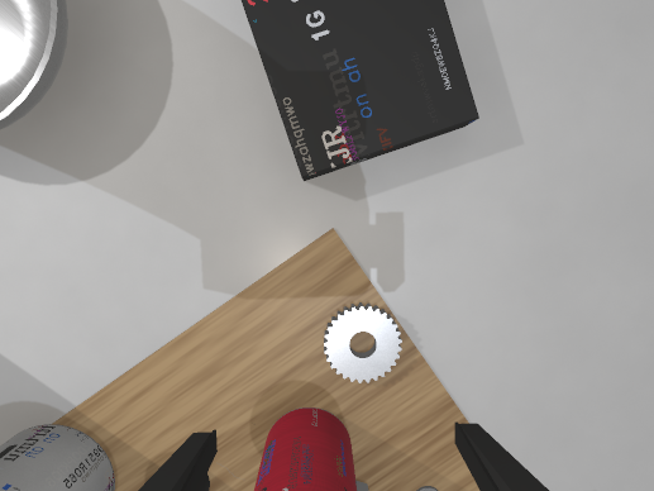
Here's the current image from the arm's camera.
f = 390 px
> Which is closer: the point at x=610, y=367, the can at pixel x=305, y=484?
Closer: the can at pixel x=305, y=484
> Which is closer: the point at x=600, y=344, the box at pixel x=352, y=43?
Closer: the box at pixel x=352, y=43
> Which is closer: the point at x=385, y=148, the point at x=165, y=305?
Closer: the point at x=385, y=148
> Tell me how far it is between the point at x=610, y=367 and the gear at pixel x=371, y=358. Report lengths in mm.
156 mm
